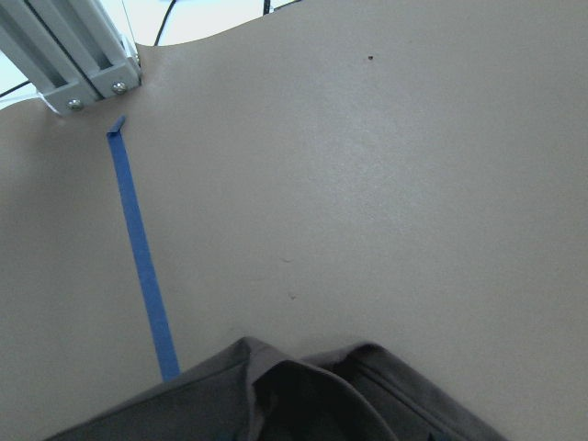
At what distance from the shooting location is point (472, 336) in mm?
211

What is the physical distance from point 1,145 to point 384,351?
0.30 meters

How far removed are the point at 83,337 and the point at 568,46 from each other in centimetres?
35.5

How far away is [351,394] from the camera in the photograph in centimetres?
19.0

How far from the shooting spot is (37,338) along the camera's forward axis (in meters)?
0.24

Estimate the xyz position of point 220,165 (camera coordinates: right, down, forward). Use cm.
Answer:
(-4.9, -3.5, 27.5)

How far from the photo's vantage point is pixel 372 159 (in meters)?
0.26

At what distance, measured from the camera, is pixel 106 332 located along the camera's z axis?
9.30 inches

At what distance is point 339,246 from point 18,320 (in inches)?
7.49

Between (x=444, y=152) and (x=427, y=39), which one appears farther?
(x=427, y=39)

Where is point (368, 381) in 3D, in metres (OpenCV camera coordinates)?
(0.036, 0.079, 0.207)

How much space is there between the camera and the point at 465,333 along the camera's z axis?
8.36 inches

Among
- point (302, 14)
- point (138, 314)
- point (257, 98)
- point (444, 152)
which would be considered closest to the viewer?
point (138, 314)

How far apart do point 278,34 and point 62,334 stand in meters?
0.25

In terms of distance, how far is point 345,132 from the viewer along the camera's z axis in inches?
10.81

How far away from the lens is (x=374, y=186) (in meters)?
0.26

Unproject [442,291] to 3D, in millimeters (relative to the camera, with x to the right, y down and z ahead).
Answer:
(77, 38, 223)

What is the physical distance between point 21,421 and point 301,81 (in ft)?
0.86

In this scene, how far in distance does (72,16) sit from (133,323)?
0.601ft

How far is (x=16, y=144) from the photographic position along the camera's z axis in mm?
304

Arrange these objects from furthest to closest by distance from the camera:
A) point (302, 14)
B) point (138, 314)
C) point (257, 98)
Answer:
point (302, 14) > point (257, 98) > point (138, 314)

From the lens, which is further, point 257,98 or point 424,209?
point 257,98

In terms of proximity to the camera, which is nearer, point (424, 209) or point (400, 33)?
point (424, 209)
